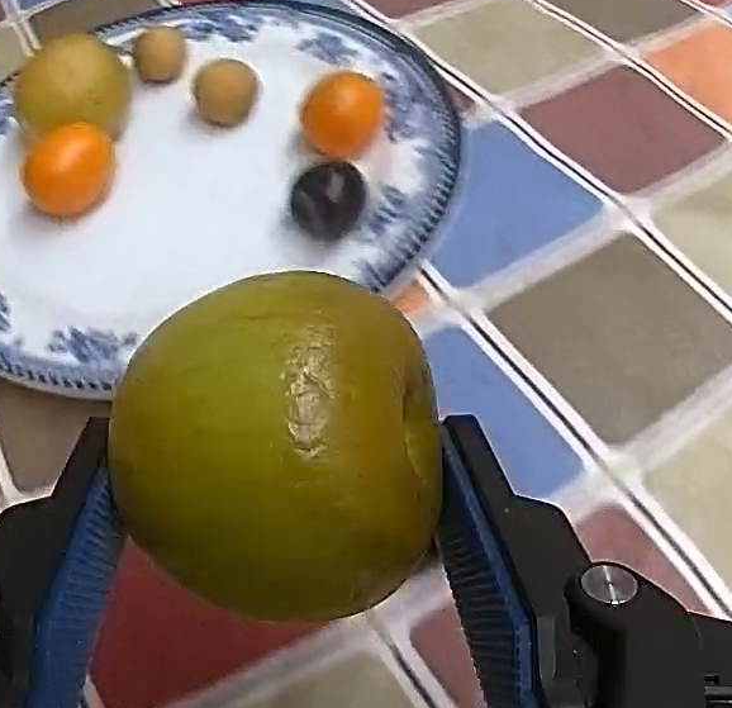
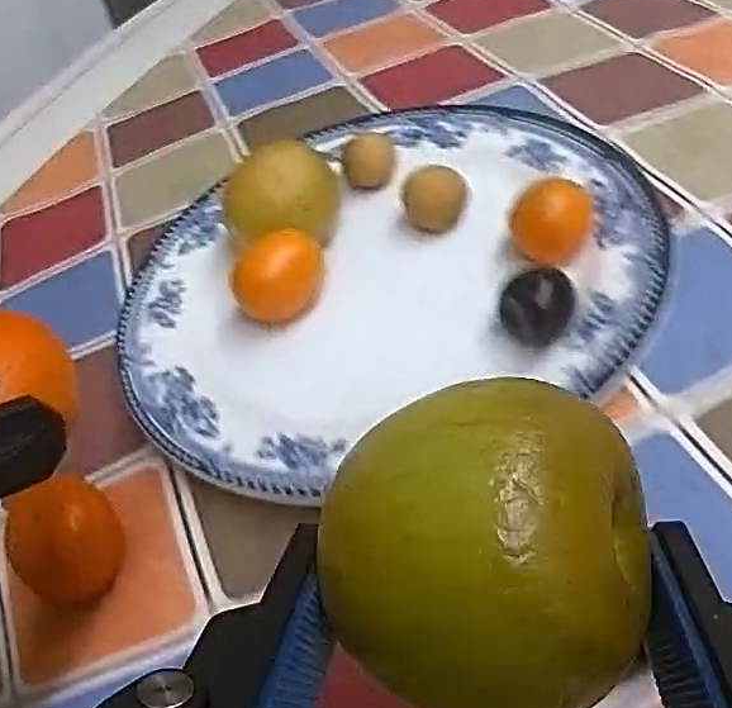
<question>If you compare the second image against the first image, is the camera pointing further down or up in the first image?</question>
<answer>down</answer>
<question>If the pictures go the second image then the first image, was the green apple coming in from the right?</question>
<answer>yes</answer>
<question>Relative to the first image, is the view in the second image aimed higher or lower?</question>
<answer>higher</answer>
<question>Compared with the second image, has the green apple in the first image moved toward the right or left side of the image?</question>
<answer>left</answer>
